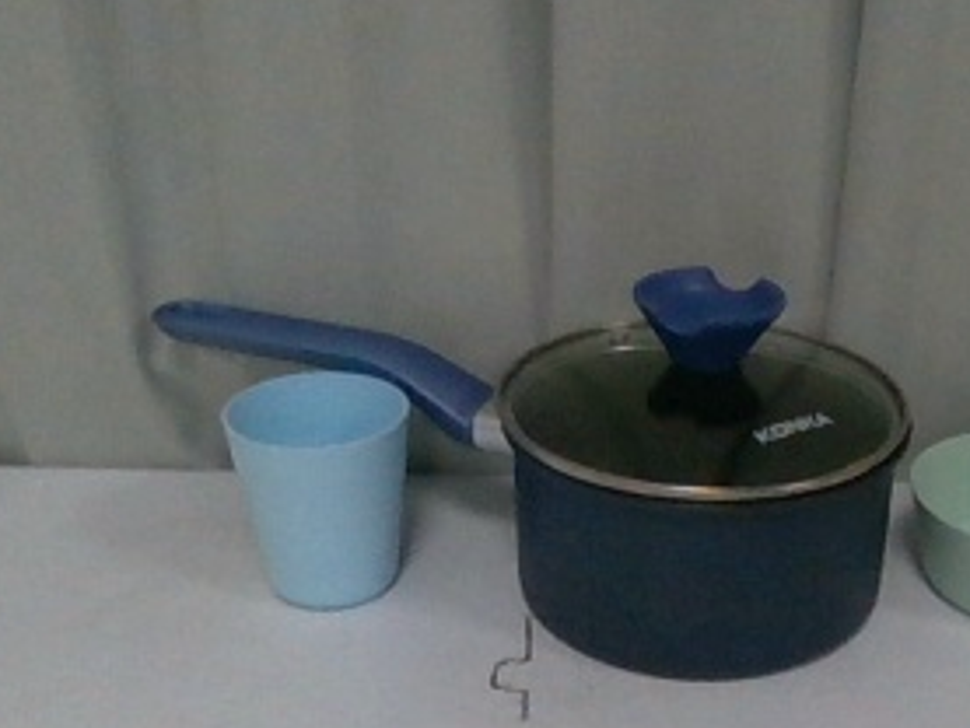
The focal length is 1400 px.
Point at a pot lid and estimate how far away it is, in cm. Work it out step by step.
Pixel: (789, 421)
Opposite edges: (498, 403), (907, 424)
Apparent size = sqrt((907 - 498)^2 + (424 - 403)^2) = 410 px
Actual size: about 16.5 cm
Distance = focal length * actual size / apparent size = 1400 * 16.5 / 410 = 56.3 cm
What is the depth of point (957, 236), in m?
0.62
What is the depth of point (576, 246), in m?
0.62
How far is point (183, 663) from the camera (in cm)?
57.2
